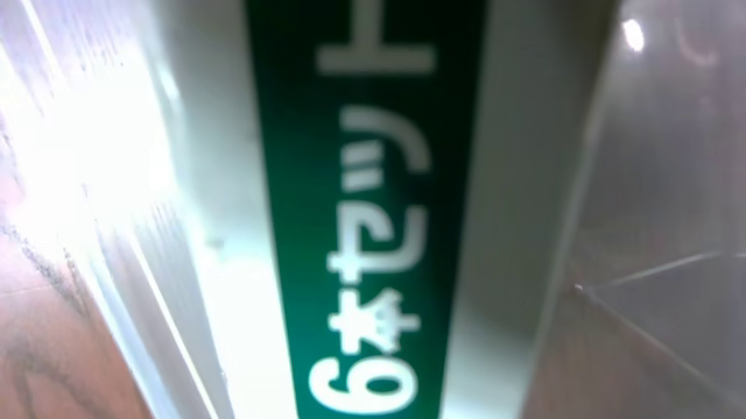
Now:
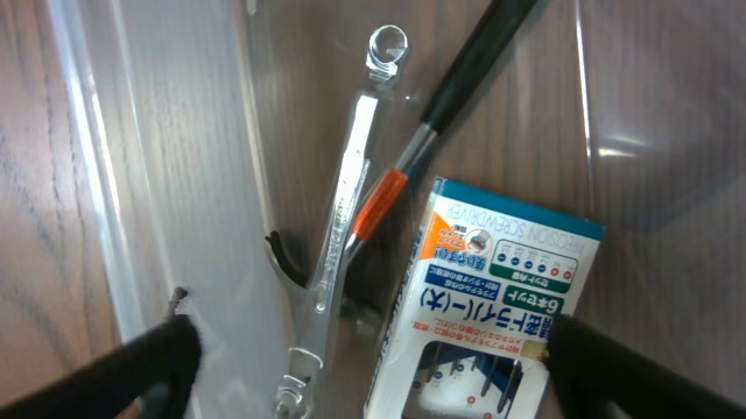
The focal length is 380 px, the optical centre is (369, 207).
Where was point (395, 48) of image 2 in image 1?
out of view
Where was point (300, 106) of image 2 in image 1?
out of view
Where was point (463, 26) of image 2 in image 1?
out of view
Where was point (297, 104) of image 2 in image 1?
out of view
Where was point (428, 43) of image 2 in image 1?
out of view
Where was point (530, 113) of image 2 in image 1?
out of view
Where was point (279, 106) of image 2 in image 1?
out of view
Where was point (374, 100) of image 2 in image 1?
out of view
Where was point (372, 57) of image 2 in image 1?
out of view
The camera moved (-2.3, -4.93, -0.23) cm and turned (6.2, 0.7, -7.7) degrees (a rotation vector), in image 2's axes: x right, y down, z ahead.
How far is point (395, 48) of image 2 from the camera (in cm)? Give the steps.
Same point in image 1: out of view, so can't triangulate
Depth ≈ 18.1 cm
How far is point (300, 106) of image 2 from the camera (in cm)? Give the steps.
Same point in image 1: out of view, so can't triangulate
Depth ≈ 18.4 cm
